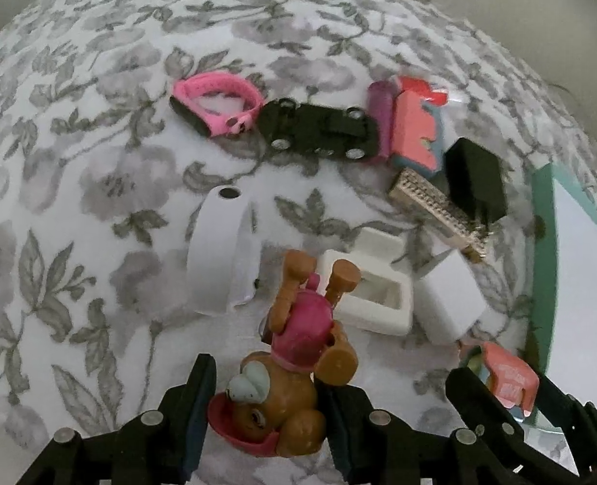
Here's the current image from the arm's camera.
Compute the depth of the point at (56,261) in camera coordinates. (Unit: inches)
5.8
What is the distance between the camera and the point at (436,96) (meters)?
0.214
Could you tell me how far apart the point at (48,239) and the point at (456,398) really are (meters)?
0.269
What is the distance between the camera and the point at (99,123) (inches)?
7.1
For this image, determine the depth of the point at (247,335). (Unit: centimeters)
15.5
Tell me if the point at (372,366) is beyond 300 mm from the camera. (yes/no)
no
